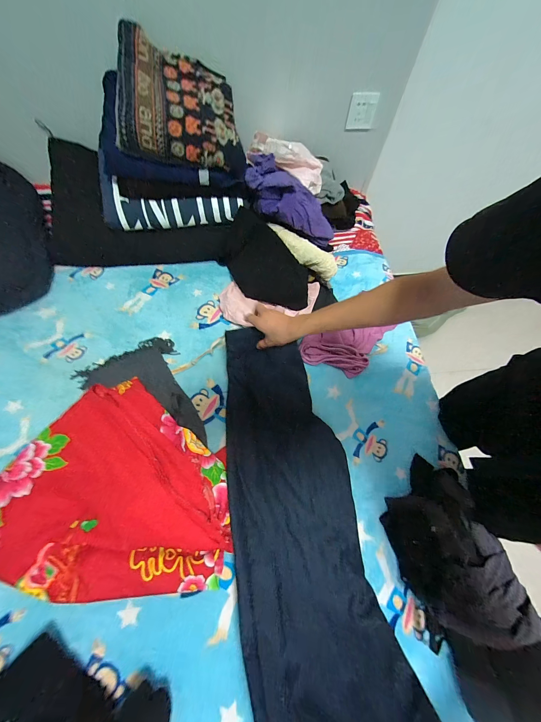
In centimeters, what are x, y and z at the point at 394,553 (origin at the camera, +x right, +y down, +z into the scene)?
(26.3, 40.9, 54.8)

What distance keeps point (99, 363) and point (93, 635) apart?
21.83 inches

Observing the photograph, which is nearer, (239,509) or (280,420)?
(239,509)

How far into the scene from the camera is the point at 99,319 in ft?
2.476

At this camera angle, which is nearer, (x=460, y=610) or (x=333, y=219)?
(x=460, y=610)

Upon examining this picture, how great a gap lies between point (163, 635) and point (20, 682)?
23.0 cm

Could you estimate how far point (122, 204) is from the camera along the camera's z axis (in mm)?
731

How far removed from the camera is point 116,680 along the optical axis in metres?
0.449

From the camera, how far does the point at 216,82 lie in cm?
64.1

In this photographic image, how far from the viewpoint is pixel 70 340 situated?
0.723m

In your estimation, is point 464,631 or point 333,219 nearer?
point 464,631

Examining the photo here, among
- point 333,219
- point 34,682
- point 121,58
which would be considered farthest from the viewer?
point 333,219

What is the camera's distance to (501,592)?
1.672 feet

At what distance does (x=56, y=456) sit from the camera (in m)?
0.563

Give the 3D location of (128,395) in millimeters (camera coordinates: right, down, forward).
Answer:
(-318, 78, 580)

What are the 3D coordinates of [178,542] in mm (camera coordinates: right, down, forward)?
(-173, 343, 488)

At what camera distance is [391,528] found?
1.887ft

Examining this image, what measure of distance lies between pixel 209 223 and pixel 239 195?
0.125 metres

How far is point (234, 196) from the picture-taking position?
0.754 meters

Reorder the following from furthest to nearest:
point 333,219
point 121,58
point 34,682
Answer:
point 333,219 → point 121,58 → point 34,682

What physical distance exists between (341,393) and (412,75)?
971 millimetres

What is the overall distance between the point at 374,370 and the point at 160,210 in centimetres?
77.5

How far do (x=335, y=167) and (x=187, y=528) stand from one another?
1.242 m
